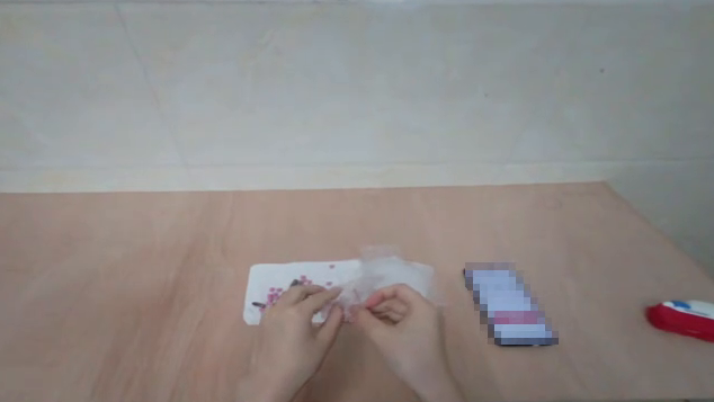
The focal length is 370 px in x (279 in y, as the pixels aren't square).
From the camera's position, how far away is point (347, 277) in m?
0.522

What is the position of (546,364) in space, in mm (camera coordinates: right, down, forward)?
(230, 261, 419)

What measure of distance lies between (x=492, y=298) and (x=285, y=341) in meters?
0.343

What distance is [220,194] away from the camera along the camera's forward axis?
74.3cm

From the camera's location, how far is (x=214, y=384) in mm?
370

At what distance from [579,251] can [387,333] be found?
458 mm

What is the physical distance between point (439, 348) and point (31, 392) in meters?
0.454

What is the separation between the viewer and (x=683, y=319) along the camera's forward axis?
0.474 metres

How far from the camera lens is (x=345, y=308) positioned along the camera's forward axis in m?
0.336

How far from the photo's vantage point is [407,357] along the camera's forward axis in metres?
0.257

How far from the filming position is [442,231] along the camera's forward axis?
63.9 cm

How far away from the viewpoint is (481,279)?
531 millimetres

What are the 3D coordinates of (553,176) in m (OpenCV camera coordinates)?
(0.375, -0.054, 0.770)

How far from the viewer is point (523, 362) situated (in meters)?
0.419

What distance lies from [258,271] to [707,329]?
23.50 inches

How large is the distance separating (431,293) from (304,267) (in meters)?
0.196

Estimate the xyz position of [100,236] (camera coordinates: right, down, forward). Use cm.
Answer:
(-44.0, 8.0, 59.0)

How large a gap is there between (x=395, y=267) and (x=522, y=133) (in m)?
0.387
